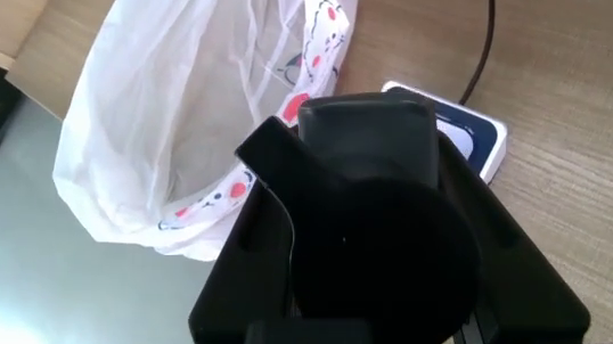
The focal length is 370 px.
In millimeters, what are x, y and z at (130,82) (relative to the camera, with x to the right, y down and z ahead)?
(-174, -89, 379)

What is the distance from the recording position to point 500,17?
0.317m

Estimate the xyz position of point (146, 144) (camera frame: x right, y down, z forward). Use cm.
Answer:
(-16.8, -3.0, 40.4)

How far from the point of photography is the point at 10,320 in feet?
5.164

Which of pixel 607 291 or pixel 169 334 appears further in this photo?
pixel 169 334

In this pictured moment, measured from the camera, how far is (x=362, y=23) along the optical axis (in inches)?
14.74

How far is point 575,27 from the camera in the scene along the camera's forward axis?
289 millimetres

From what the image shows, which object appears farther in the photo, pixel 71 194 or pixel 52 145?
pixel 52 145

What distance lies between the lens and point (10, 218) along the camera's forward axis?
5.748 ft

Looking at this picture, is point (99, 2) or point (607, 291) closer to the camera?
point (607, 291)

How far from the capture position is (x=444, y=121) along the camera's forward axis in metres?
0.252

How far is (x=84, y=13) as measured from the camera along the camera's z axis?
23.17 inches

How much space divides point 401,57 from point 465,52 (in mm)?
57

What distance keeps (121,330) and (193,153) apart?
3.938ft

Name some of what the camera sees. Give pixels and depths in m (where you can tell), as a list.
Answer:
- packet (368,139)
- scanner (482,142): 0.235 m

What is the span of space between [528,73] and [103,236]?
0.383 metres

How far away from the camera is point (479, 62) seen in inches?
12.40

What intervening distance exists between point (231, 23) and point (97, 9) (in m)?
0.291
